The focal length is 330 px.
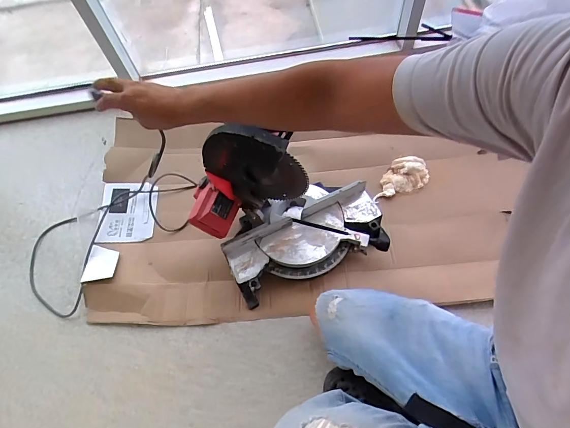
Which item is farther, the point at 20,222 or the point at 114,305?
the point at 20,222

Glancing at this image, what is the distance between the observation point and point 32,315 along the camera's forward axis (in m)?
0.935

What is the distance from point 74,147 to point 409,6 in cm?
123.1

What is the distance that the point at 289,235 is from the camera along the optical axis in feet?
3.000

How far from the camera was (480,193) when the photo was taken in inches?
36.60

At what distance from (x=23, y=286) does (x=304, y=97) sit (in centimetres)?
102.3

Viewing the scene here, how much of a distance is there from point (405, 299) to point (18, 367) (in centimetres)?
97.5

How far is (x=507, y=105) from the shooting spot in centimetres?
28.0

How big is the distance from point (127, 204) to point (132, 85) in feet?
1.988

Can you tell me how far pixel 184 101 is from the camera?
503mm

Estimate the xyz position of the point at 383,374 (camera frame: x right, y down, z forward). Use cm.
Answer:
(17.1, 28.0, 58.0)

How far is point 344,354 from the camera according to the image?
0.689m

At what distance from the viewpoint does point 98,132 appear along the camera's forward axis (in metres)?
1.208

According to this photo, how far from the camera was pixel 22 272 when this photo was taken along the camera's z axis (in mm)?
996

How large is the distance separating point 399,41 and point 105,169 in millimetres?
1050

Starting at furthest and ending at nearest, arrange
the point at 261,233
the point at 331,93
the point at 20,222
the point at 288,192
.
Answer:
the point at 20,222
the point at 261,233
the point at 288,192
the point at 331,93

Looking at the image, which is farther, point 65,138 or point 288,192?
point 65,138

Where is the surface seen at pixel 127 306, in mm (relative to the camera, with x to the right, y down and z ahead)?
(-435, 255, 918)

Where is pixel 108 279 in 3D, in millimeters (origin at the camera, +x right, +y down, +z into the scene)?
(-484, 180, 913)

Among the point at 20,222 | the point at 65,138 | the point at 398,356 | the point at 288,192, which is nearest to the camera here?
the point at 398,356

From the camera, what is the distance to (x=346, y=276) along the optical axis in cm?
90.4

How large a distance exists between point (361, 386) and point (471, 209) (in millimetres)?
565

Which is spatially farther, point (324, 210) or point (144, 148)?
point (144, 148)
